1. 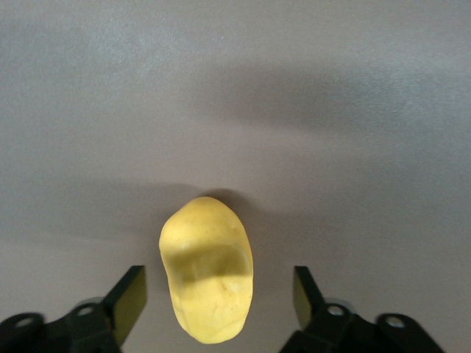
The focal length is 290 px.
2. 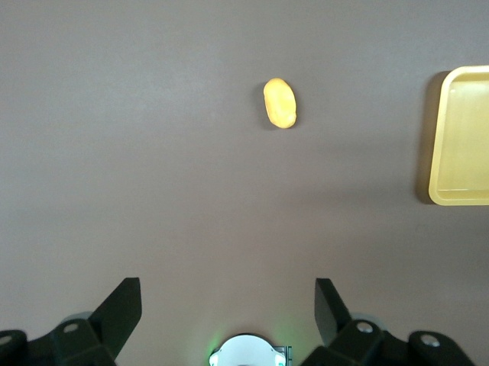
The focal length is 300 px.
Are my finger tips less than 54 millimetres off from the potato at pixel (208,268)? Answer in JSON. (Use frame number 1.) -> {"result": true}
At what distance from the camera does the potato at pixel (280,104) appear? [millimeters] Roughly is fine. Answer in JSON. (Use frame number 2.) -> {"result_mm": 535}
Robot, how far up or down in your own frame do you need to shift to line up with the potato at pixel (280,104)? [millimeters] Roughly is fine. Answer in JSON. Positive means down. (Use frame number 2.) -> {"down_mm": -178}
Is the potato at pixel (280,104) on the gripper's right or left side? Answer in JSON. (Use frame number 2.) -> {"result": "right"}
